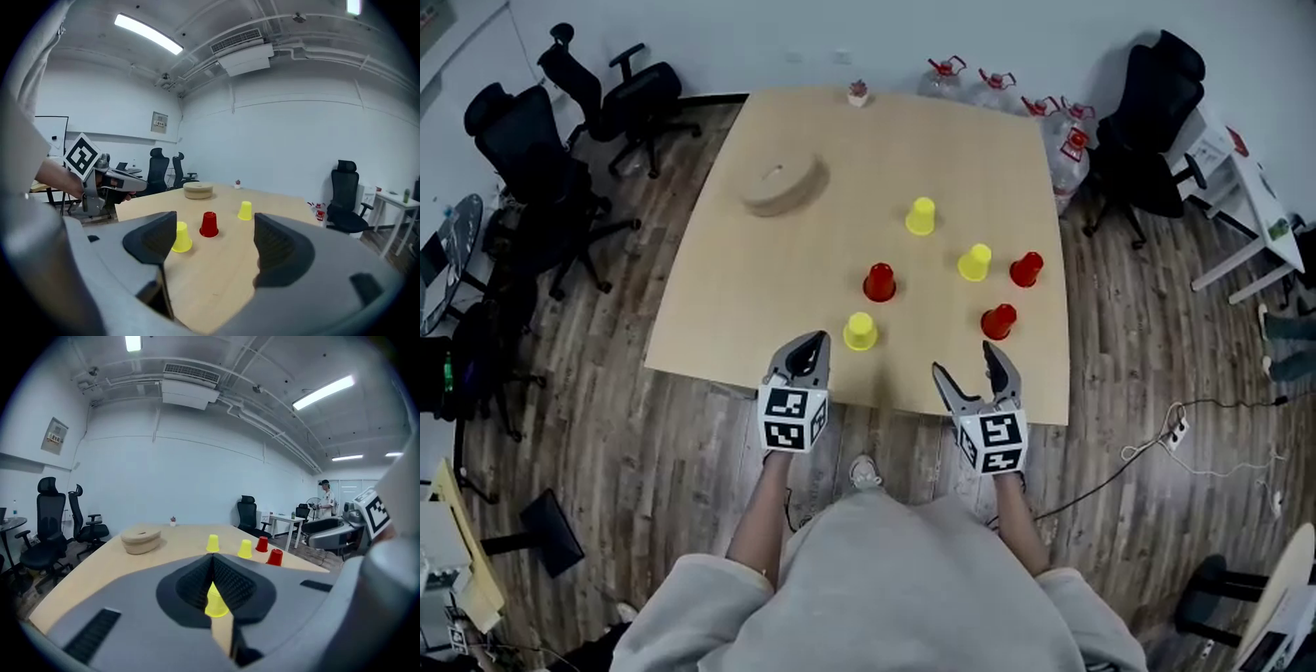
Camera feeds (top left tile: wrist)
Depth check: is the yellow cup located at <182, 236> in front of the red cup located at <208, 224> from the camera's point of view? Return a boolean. true
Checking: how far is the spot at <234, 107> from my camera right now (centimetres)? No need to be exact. About 189 cm from the camera.
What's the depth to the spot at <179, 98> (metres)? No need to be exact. Around 2.75 m.
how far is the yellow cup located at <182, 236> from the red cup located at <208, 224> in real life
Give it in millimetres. Approximately 104 mm.
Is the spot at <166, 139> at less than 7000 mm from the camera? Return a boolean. true
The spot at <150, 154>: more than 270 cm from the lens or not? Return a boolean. false
